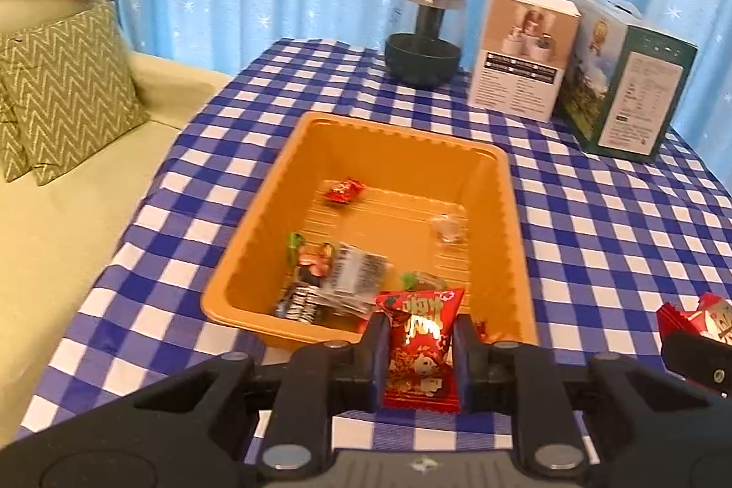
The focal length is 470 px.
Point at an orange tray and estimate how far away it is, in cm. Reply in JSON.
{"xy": [416, 178], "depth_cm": 48.2}
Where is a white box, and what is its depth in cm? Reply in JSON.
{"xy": [527, 34], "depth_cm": 63.0}
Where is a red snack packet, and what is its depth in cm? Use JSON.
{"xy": [420, 363], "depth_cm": 13.8}
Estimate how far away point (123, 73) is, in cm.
100.9
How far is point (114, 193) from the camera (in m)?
0.865
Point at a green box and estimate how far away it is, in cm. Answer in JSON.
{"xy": [627, 71], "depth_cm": 57.0}
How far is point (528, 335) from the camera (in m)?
0.289
